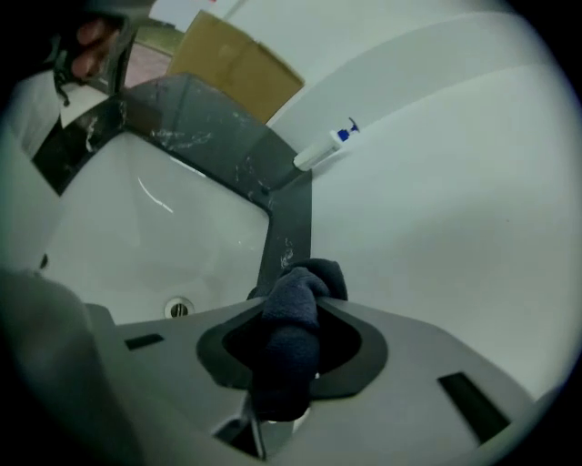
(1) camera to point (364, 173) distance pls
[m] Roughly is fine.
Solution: roughly 0.31 meters
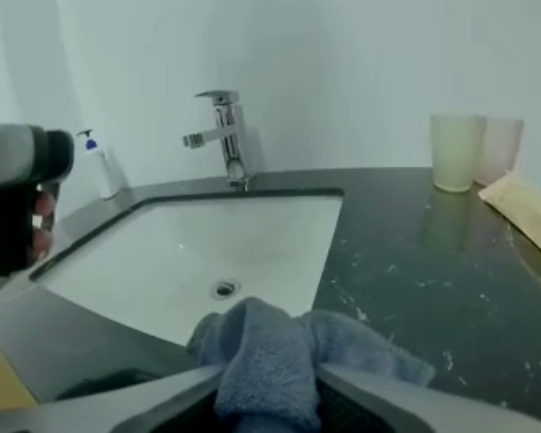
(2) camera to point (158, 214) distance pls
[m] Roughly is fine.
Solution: roughly 0.47 meters
